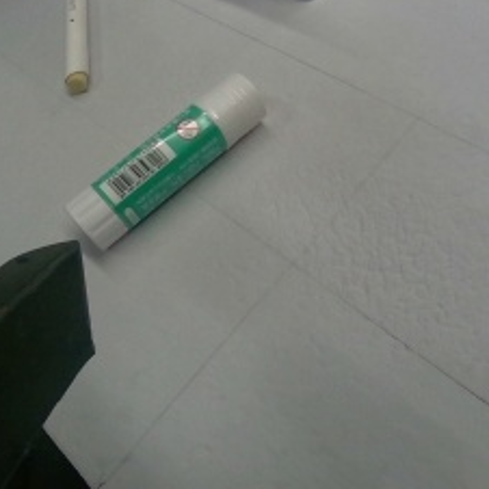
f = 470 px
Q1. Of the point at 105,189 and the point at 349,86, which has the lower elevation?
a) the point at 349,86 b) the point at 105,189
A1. a)

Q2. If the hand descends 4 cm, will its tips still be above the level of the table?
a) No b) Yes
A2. b)

